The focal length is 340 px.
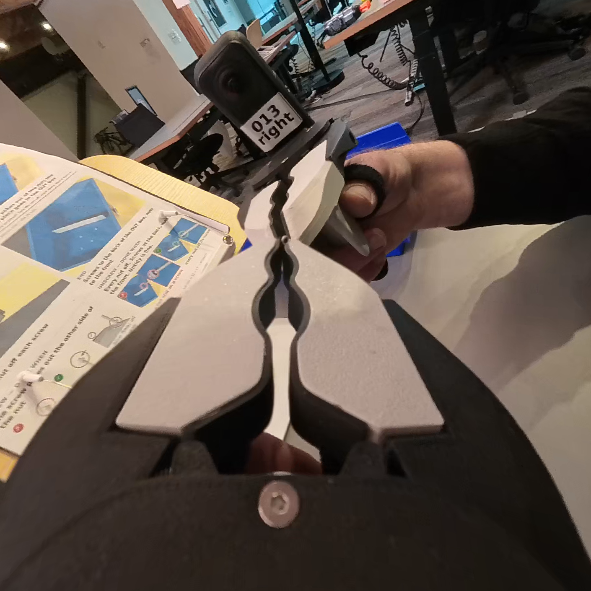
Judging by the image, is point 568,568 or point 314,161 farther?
point 314,161

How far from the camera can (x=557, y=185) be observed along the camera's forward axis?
293 mm

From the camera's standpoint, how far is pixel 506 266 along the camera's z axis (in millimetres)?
388

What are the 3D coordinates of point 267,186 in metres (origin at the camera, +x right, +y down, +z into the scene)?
(-0.020, -0.075, 0.226)

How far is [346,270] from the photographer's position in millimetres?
107

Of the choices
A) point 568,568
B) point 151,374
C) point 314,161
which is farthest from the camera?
point 314,161

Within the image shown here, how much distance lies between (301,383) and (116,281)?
326 millimetres

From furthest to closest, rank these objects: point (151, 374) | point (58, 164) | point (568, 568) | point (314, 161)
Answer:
1. point (58, 164)
2. point (314, 161)
3. point (151, 374)
4. point (568, 568)

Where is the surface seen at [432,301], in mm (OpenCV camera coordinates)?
(160, 6, 409)

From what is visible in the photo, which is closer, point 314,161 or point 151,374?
point 151,374

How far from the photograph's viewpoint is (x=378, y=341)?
8.3 centimetres

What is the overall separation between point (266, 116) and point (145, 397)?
0.230 metres

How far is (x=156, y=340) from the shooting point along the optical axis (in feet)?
0.264

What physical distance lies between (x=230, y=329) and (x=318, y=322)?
23mm

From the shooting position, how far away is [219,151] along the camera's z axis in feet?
11.328

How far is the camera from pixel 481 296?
1.254ft

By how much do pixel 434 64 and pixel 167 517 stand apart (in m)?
1.870

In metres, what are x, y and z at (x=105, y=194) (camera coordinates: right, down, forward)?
(-0.228, -0.122, 0.386)

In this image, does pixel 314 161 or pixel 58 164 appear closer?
pixel 314 161

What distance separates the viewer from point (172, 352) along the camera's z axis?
78 mm

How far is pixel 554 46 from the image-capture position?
1790 millimetres

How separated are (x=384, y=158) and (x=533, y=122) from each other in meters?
0.168

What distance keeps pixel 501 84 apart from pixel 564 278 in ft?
7.229
